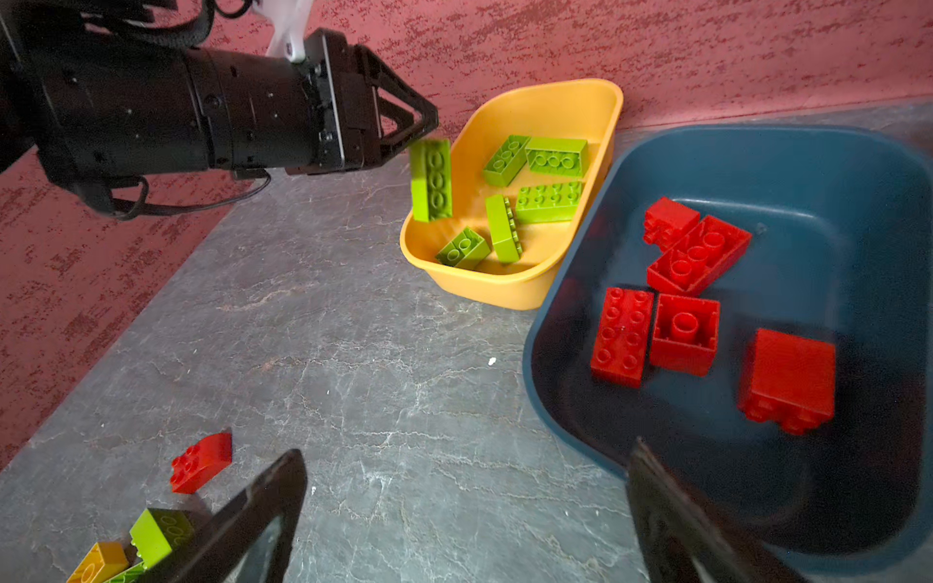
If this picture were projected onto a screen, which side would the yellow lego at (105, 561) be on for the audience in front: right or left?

Left.

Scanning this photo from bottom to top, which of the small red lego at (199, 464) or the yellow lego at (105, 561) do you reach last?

The small red lego.

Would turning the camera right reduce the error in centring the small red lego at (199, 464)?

No.

